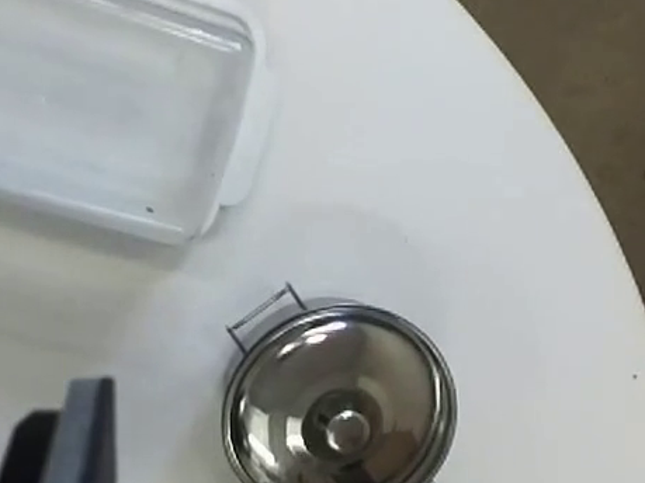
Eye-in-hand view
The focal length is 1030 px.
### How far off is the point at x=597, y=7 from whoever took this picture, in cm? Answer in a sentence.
From the lens, the point at x=597, y=7 is about 119.6 centimeters away.

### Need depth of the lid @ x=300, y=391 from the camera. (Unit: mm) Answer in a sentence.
The lid @ x=300, y=391 appears at a camera distance of 437 millimeters.

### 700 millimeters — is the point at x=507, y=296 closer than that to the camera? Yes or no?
yes

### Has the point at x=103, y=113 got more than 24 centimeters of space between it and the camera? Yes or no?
yes

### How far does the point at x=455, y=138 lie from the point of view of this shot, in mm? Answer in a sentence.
The point at x=455, y=138 appears at a camera distance of 457 millimeters.

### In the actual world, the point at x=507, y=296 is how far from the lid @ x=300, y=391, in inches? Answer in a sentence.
The real-world distance between the point at x=507, y=296 and the lid @ x=300, y=391 is approximately 4.2 inches.

